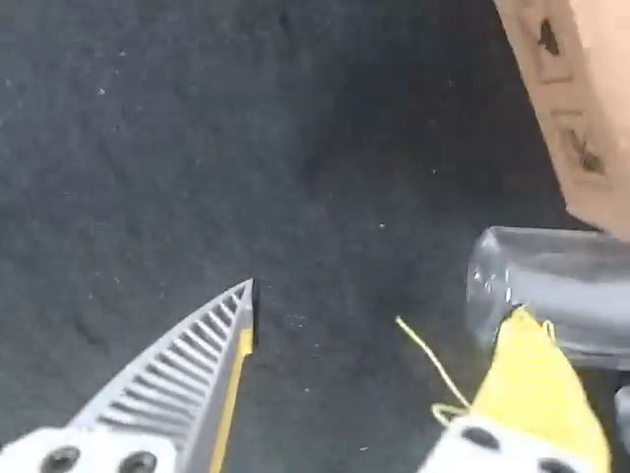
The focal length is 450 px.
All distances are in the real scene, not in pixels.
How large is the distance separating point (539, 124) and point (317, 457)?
156mm

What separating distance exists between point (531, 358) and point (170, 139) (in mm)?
139

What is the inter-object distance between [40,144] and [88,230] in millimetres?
39

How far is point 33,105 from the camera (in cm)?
18.0

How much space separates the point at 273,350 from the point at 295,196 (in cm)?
6.5

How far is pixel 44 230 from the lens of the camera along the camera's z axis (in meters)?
0.19

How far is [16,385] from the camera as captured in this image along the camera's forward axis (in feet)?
0.68

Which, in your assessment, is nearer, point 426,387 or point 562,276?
point 562,276

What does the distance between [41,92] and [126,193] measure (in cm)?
5.2

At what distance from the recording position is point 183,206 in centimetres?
17.7

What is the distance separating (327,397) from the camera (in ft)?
0.61

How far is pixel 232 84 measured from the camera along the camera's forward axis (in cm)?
16.4

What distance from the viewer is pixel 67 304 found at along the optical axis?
0.637 ft

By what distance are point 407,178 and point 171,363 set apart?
10.4 centimetres

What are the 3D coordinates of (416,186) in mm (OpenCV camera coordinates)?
(41, -16, 162)

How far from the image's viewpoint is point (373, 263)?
6.70 inches

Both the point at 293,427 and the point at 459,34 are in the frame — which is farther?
the point at 293,427

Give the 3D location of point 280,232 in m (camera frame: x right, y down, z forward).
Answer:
(-0.009, 0.001, 0.173)

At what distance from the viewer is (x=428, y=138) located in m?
0.16

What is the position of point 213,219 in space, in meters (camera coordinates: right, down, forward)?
(-0.036, -0.004, 0.176)
